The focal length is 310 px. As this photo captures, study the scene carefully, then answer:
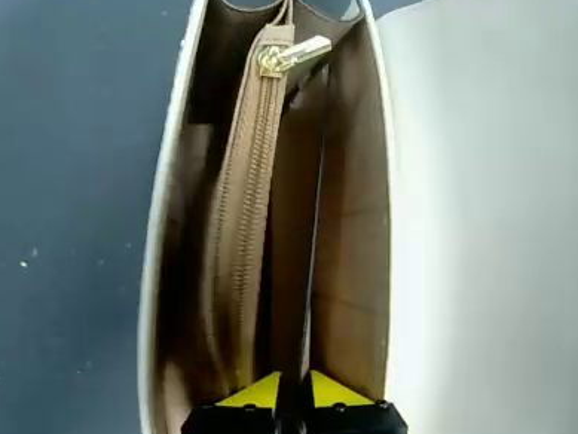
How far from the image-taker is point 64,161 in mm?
147

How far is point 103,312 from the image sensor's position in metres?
0.147

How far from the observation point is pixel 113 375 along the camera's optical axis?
14.2cm

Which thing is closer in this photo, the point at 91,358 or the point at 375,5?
the point at 91,358

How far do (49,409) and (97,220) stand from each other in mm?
118

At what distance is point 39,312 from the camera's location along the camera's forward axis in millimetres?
129

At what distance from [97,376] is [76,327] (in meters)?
0.031

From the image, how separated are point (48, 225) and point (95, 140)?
5.6 centimetres

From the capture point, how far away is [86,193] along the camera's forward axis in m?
0.152

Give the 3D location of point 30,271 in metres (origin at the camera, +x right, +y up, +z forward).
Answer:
(-0.144, -0.024, 0.130)

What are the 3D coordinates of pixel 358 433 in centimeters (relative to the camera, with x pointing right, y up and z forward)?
(1.7, -5.2, 6.2)

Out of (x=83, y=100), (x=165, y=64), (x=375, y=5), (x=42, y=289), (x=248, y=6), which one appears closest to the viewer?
(x=42, y=289)

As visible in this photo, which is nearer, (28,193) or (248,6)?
(28,193)

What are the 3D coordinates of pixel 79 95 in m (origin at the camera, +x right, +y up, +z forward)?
(-0.129, 0.079, 0.154)

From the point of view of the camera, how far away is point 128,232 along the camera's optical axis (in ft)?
0.526

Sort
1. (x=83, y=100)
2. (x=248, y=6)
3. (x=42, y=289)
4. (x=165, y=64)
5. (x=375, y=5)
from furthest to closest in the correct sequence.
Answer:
(x=375, y=5)
(x=248, y=6)
(x=165, y=64)
(x=83, y=100)
(x=42, y=289)

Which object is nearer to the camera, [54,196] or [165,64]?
[54,196]

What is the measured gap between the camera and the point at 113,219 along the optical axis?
0.157 meters

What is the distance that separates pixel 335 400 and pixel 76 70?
0.739 ft

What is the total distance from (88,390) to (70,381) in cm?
1.2

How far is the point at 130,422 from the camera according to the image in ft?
0.458

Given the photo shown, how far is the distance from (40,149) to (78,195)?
0.040 metres

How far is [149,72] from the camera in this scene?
0.176 meters
